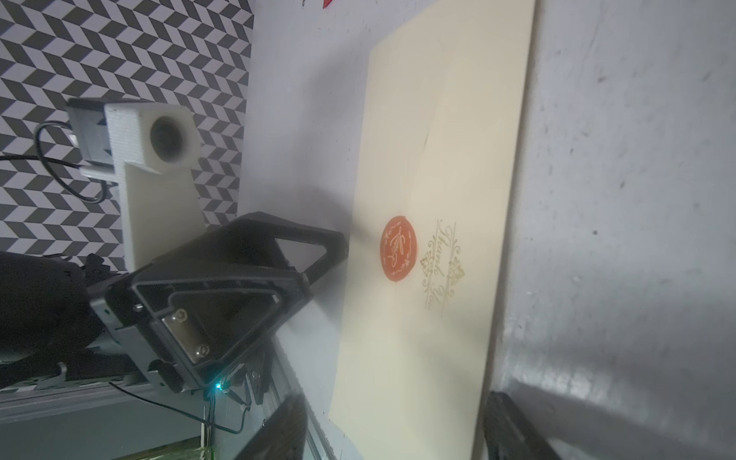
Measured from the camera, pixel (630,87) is 6.8 cm away.
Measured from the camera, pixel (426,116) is 12.7 cm away.
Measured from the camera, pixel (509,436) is 7.0 cm away.
